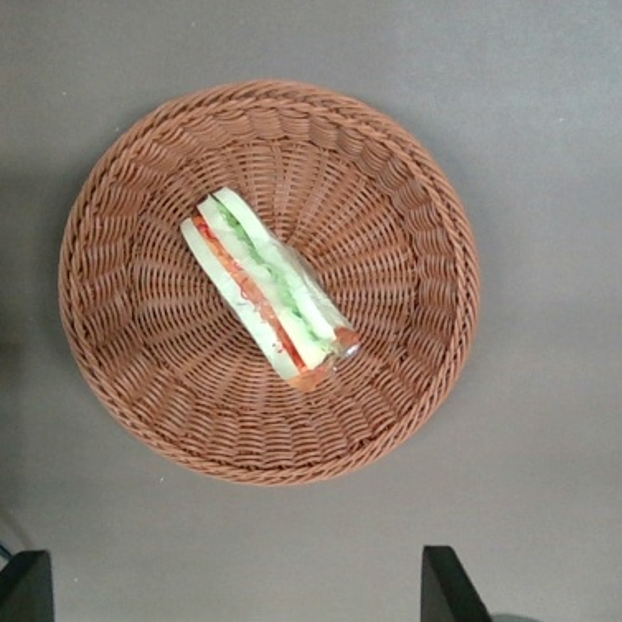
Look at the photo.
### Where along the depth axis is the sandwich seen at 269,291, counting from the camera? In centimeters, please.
Close to 41.4 centimeters.

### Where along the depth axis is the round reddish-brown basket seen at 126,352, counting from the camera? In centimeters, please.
Close to 48.3 centimeters.

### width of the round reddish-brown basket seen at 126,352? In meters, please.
I'd estimate 0.288 meters.

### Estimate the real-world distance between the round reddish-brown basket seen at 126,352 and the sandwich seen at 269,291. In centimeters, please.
Roughly 14.0 centimeters.

